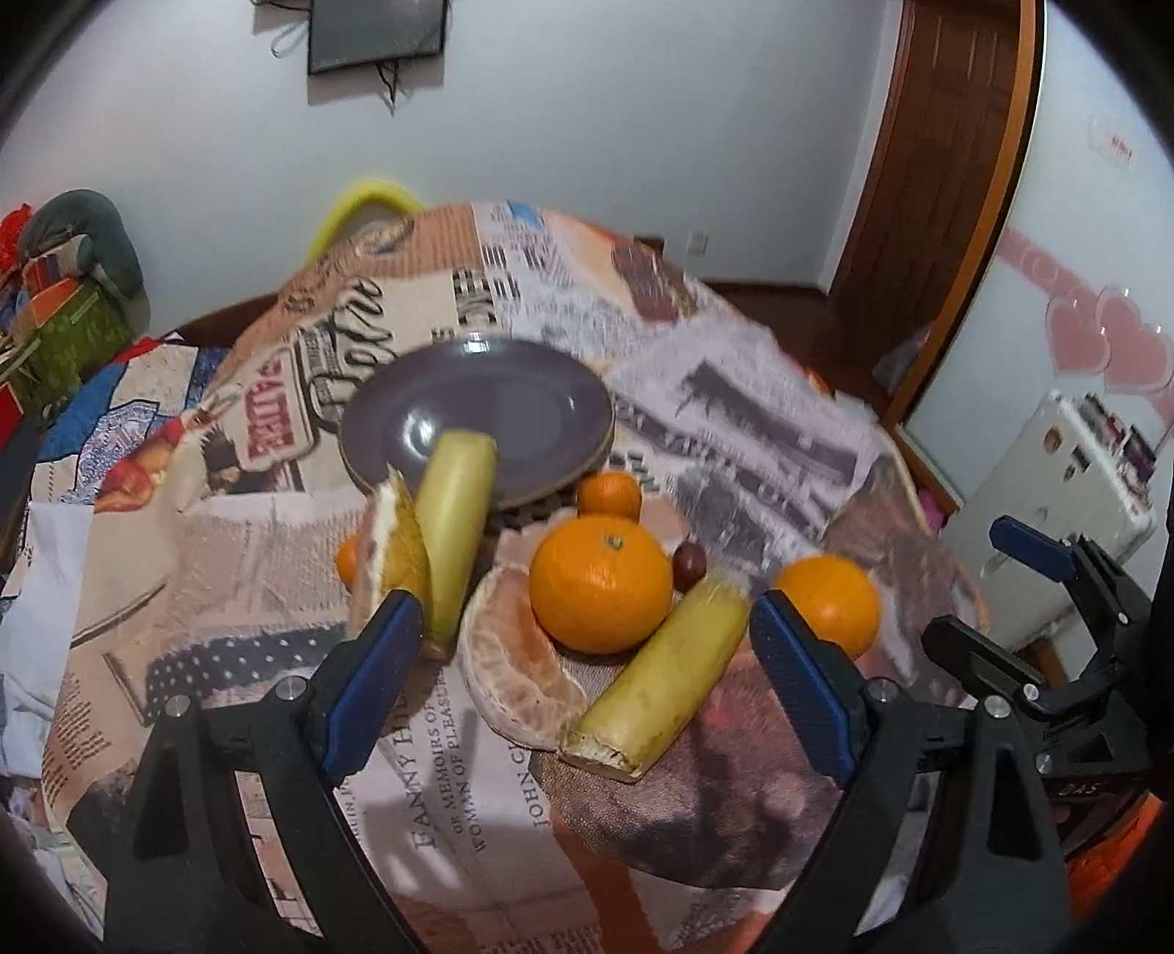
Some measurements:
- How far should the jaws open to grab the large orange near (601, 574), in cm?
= 6.4
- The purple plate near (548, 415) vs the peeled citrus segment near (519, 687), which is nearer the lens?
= peeled citrus segment
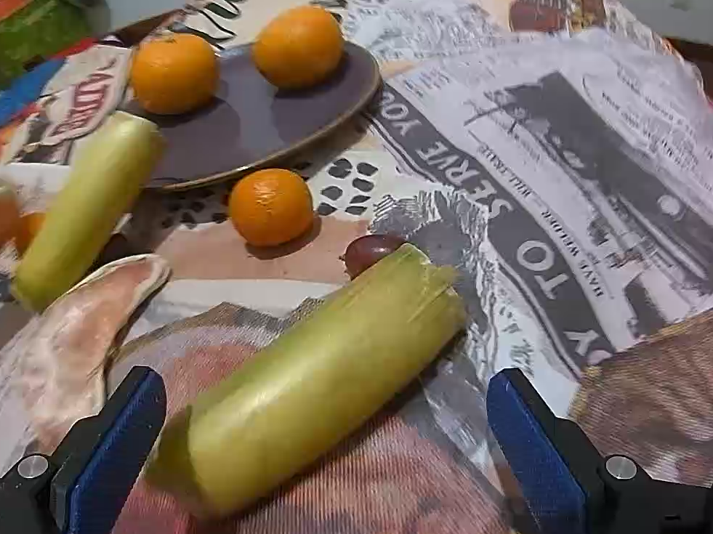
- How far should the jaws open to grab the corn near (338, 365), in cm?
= 3.5
